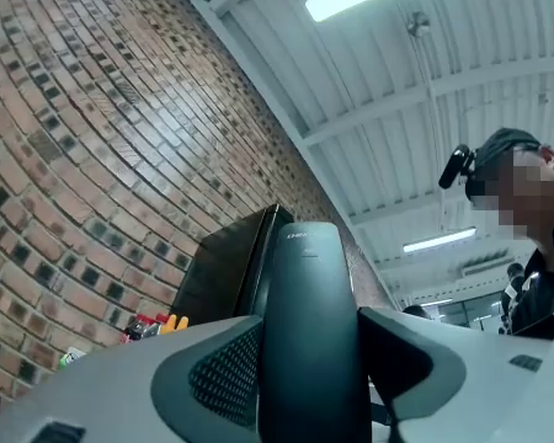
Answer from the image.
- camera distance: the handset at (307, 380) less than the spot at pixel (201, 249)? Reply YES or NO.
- YES
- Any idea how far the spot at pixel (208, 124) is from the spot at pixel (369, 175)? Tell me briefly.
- roughly 1.98 m
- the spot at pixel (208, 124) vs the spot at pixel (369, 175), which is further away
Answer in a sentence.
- The spot at pixel (369, 175) is further.
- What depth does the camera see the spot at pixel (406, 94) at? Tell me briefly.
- 1.25 m.
